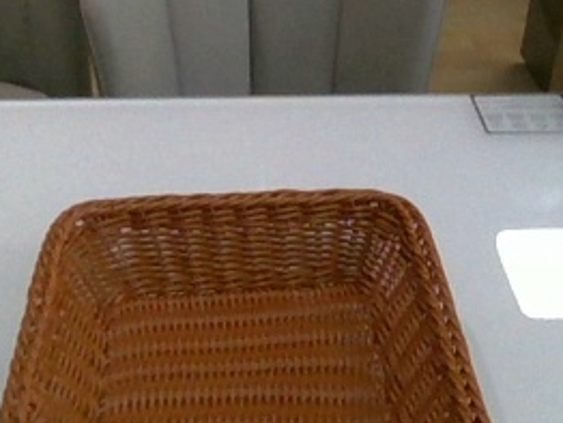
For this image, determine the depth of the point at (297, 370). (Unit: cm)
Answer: approx. 53.0 centimetres
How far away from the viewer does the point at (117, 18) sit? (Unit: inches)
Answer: approx. 40.1 inches
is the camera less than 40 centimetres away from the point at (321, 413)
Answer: no
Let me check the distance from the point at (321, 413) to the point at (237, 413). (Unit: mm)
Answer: approx. 48 millimetres
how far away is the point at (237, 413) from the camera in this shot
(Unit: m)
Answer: approx. 0.501 metres
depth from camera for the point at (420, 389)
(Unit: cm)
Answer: approx. 48.2 centimetres
